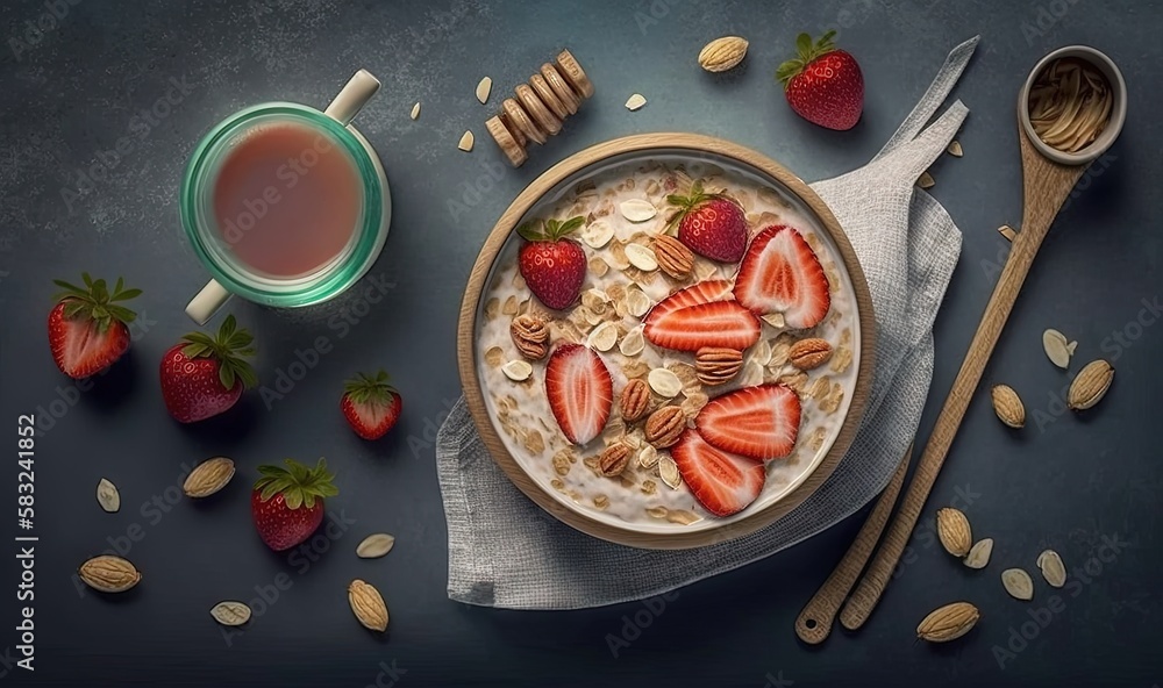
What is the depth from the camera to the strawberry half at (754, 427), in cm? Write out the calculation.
Opposite edges: (694, 422), (800, 422)
Real size across the view ≈ 4.0 cm
Apparent size = 800 - 694 = 106 px
Focal length ≈ 1420 px
Depth = focal length · real size / apparent size = 1420 · 4.0 / 106 = 53.6 cm
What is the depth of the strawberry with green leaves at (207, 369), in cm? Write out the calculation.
Opposite edges: (161, 393), (254, 350)
Real size across the view ≈ 4.3 cm
Apparent size = √((254 - 161)² + (393 - 350)²) = 102 px
Depth = focal length · real size / apparent size = 1420 · 4.3 / 102 = 59.9 cm
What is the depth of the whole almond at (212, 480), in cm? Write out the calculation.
Opposite edges: (182, 490), (235, 464)
Real size across the view ≈ 2.5 cm
Apparent size = √((235 - 182)² + (490 - 464)²) = 59 px
Depth = focal length · real size / apparent size = 1420 · 2.5 / 59 = 60.2 cm
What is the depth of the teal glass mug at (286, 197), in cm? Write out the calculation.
Opposite edges: (372, 74), (197, 323)
Real size across the view ≈ 12.2 cm
Apparent size = √((372 - 197)² + (323 - 74)²) = 304 px
Depth = focal length · real size / apparent size = 1420 · 12.2 / 304 = 57.0 cm
